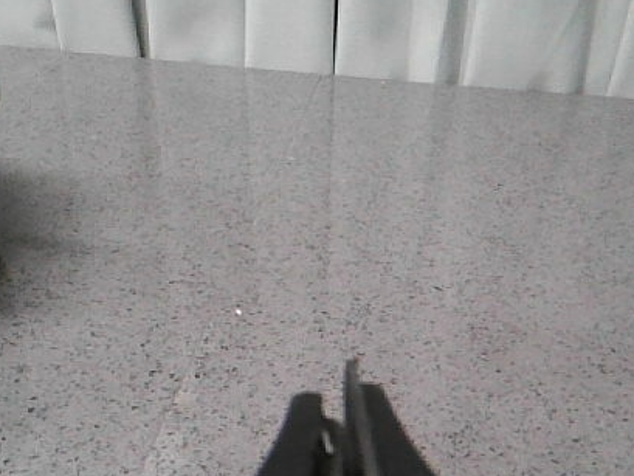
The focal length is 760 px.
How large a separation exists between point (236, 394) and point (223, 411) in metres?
0.013

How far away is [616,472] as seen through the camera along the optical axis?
33.2cm

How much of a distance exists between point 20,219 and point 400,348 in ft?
0.876

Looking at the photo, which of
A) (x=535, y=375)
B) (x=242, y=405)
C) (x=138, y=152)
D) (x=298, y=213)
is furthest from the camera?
(x=138, y=152)

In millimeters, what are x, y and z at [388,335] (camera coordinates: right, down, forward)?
(38, 52, 408)

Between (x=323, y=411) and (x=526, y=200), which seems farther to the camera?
(x=526, y=200)

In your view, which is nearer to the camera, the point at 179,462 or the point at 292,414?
the point at 292,414

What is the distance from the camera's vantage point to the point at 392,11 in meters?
0.724

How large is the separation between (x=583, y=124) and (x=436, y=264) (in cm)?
28.3

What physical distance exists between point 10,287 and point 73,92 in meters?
0.307

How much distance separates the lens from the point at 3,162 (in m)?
0.572

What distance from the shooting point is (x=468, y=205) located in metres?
0.537

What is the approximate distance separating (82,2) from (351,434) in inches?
29.68

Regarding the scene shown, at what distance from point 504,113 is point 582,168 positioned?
114 millimetres

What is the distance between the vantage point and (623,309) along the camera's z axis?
0.435 metres

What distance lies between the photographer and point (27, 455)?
331 mm

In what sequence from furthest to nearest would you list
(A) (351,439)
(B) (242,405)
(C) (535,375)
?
(C) (535,375) → (B) (242,405) → (A) (351,439)

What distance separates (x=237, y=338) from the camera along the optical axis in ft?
1.317

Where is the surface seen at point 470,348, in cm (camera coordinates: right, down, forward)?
(8.1, 5.8, 40.1)

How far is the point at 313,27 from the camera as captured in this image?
29.31 inches

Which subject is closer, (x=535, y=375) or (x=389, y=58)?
(x=535, y=375)

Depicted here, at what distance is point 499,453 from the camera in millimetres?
339

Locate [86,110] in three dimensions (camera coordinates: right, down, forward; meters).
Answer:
(-0.198, -0.109, 0.661)
